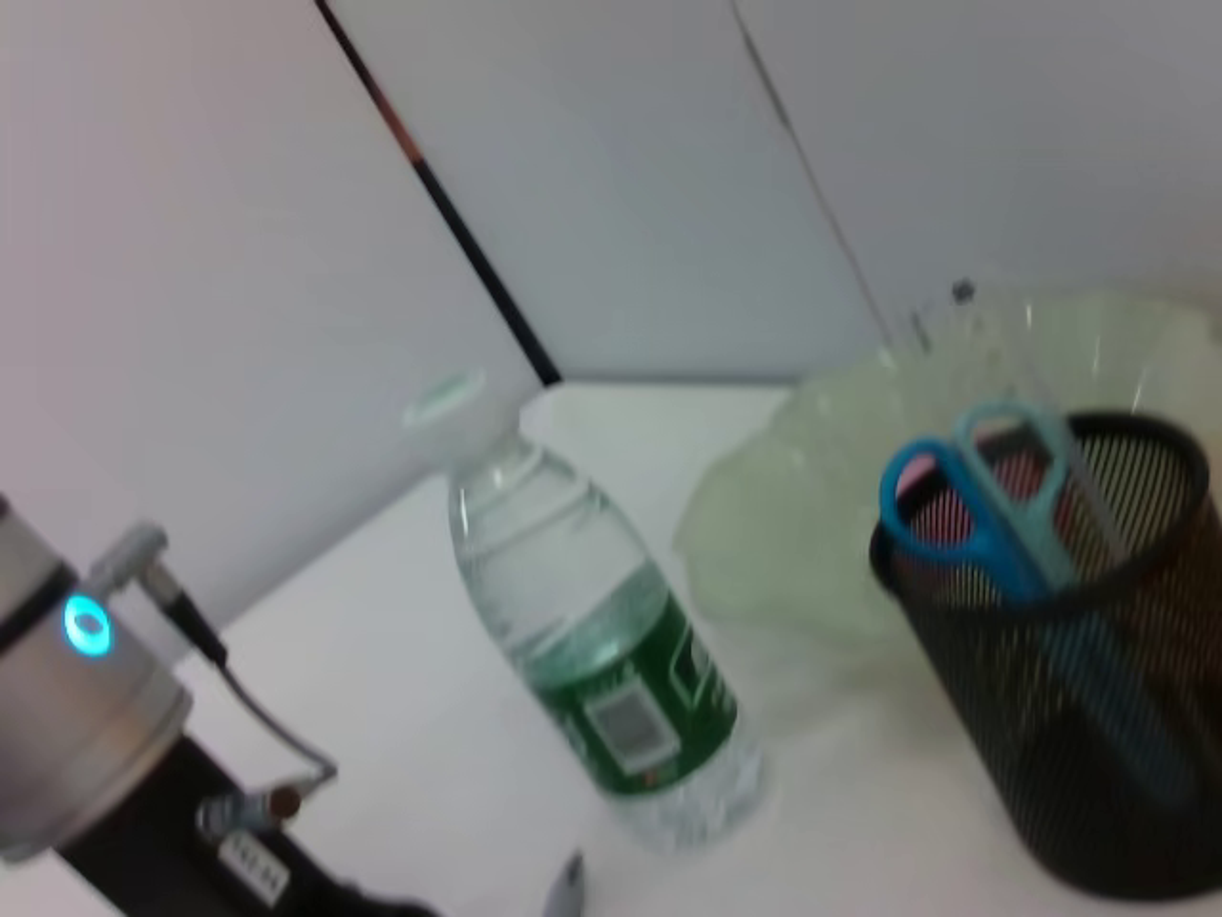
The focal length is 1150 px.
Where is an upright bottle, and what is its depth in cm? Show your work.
Pixel: (596, 660)
Edge pixels: (445, 393), (718, 835)
Size in the image = √((718 - 445)² + (835 - 393)²) = 520 px
Actual size ≈ 17.8 cm
Depth = focal length × actual size / size in the image = 1150 × 17.8 / 520 = 39.4 cm
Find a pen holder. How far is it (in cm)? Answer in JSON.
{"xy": [1070, 652], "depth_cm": 26.8}
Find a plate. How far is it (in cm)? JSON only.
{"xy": [821, 480], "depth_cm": 52.2}
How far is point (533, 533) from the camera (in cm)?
35.6
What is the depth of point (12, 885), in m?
0.638
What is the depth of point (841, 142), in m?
0.555
